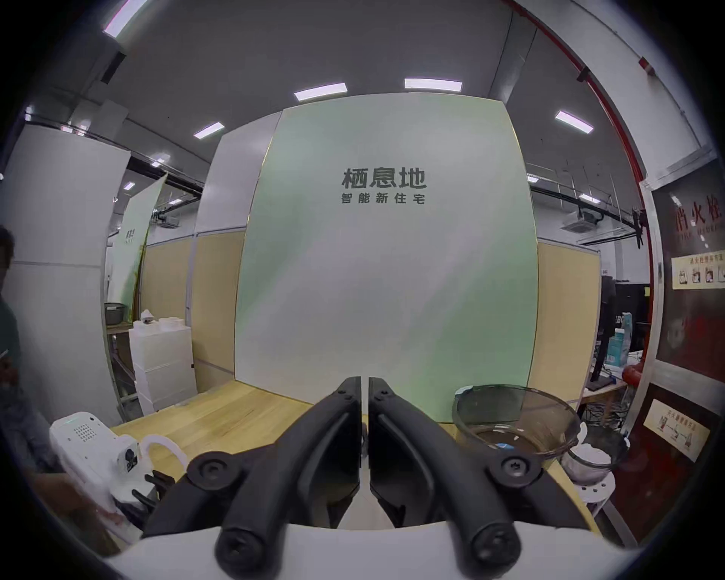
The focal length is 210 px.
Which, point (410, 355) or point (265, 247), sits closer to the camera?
point (410, 355)

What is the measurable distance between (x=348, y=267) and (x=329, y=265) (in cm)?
6.7

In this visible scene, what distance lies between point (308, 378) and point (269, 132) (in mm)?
1175

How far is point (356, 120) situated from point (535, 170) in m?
5.533

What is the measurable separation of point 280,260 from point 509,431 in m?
1.006

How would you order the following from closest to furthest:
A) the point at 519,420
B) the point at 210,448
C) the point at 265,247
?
the point at 210,448, the point at 519,420, the point at 265,247

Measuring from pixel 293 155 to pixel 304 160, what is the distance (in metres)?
0.076

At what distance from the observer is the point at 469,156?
0.649m

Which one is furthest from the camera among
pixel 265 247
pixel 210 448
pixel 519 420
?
pixel 265 247

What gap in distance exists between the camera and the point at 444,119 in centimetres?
67.4

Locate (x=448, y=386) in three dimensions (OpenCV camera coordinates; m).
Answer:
(0.279, 0.313, 0.620)

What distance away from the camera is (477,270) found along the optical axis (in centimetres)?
62.7

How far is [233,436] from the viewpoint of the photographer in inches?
17.36

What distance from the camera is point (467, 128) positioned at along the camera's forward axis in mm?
653

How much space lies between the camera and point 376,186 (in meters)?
0.714

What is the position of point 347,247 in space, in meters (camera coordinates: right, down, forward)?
(-0.052, -0.146, 0.717)

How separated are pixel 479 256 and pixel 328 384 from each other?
2.190ft

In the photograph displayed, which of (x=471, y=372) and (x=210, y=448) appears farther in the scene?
(x=471, y=372)

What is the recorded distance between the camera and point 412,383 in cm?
64.4

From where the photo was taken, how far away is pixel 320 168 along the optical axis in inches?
30.06

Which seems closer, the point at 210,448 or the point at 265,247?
the point at 210,448

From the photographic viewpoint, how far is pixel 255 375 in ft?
2.490

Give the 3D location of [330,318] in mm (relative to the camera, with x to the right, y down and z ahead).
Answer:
(-109, 93, 711)
